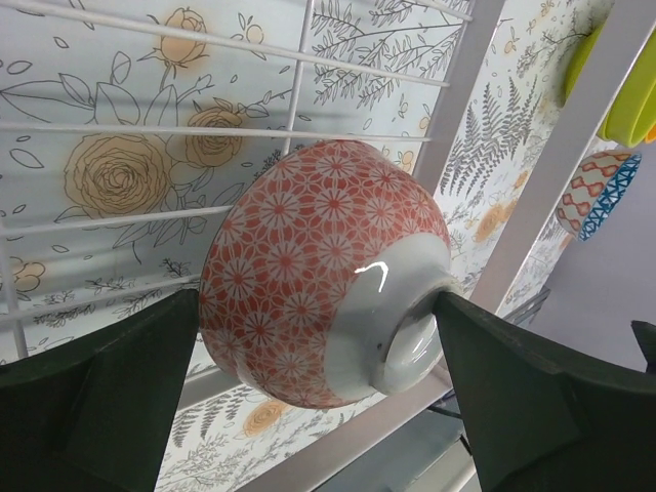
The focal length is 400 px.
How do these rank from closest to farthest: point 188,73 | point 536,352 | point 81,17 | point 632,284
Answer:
point 536,352
point 81,17
point 188,73
point 632,284

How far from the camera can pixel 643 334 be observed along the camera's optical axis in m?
0.377

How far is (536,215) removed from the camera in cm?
16.2

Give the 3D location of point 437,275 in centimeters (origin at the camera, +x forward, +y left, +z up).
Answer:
(13.6, -4.0, -0.9)

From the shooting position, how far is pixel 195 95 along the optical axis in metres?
0.156

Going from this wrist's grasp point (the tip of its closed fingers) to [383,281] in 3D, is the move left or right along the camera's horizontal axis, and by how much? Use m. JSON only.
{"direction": "right", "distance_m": 0.021}

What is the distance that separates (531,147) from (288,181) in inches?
13.52

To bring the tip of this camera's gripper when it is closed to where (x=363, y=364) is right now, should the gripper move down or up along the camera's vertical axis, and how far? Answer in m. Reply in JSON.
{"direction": "down", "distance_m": 0.019}

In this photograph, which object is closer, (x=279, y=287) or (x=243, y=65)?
(x=279, y=287)

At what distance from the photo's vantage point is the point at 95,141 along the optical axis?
0.142 m

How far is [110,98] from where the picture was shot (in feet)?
0.452

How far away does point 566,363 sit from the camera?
80mm

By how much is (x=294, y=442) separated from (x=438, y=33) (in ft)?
1.192

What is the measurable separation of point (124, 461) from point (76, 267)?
0.095 m

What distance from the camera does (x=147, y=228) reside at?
172 millimetres

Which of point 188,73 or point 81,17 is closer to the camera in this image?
point 81,17

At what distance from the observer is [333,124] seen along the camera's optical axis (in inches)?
8.26

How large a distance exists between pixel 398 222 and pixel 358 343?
0.135 ft

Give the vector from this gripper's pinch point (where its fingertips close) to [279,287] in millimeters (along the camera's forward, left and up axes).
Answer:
(-27, 11, 7)

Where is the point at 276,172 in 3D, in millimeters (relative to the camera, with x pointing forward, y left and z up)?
(136, 15, 26)

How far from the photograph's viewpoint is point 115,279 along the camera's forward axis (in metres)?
0.175

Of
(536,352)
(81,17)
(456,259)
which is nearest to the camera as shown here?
(536,352)

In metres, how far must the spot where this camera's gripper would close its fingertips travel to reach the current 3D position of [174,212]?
0.074

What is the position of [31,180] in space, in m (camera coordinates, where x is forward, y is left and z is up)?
(0.135, 0.098, 0.023)

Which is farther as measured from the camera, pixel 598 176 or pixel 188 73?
pixel 598 176

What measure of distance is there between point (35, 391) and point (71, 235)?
0.105 metres

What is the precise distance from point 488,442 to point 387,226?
67 millimetres
